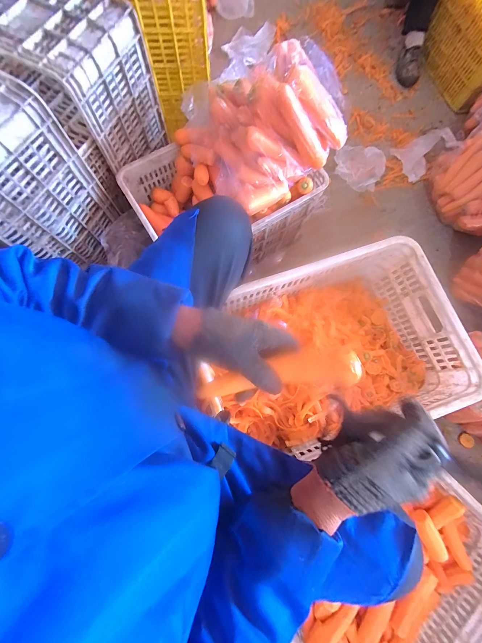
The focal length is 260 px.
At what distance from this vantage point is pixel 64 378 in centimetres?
21.4

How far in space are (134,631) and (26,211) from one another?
75.1 centimetres

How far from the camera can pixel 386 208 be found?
1067mm

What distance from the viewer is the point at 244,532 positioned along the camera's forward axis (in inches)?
11.44

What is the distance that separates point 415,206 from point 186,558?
1345 millimetres

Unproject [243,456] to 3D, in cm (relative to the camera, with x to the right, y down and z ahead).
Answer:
(0.4, 20.7, 39.8)

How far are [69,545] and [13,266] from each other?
0.938 ft

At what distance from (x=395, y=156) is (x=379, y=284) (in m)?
0.704

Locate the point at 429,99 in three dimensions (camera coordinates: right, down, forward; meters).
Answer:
(0.870, -1.022, 1.193)

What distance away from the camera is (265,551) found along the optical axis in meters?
0.264

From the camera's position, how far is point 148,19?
683mm

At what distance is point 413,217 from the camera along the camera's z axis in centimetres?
107.7

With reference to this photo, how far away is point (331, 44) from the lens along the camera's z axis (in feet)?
4.006

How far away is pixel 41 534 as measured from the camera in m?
0.149

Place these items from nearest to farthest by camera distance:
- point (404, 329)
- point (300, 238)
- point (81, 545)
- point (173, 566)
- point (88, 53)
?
point (81, 545), point (173, 566), point (88, 53), point (404, 329), point (300, 238)

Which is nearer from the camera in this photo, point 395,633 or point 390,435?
point 390,435

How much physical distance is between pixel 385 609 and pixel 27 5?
1563 mm

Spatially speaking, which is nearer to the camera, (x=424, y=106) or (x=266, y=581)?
(x=266, y=581)

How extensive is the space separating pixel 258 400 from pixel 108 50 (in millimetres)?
870

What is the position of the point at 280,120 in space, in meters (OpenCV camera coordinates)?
(0.090, -0.456, 0.589)

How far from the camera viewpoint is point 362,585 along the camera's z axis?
0.315m

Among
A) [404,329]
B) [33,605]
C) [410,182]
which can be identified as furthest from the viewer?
[410,182]
